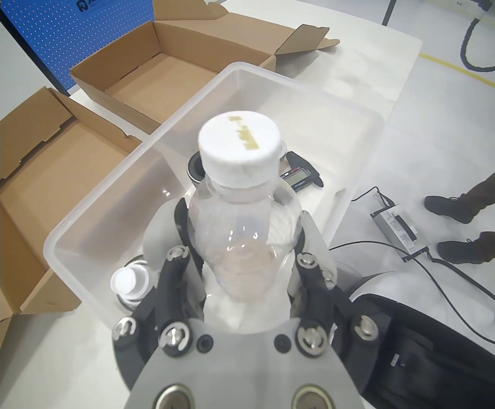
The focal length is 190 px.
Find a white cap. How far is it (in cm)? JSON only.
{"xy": [129, 281], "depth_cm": 11.4}
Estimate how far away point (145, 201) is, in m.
0.21
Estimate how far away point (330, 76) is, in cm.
36.5
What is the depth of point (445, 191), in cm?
100.5
